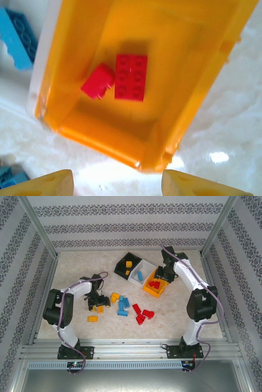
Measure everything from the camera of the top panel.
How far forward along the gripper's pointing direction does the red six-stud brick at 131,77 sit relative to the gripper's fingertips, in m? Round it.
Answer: 0.11
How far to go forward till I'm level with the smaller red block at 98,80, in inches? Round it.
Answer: 4
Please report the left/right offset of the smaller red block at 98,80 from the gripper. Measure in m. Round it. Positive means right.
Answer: -0.02
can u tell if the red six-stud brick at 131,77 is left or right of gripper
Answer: right
